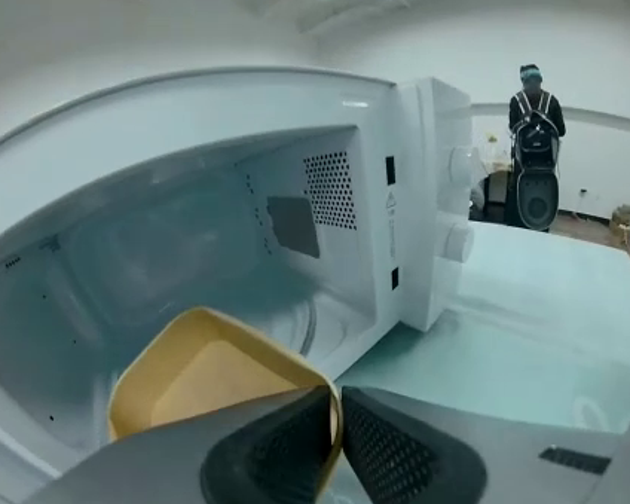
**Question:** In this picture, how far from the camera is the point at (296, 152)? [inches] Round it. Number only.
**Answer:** 8

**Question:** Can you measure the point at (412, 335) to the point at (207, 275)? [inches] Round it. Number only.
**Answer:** 12

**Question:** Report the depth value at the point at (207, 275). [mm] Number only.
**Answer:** 339

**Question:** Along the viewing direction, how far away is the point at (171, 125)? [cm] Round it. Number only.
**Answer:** 8

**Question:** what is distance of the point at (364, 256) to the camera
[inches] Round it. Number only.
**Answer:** 8

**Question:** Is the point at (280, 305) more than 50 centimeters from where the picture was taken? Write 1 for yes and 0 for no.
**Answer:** 0

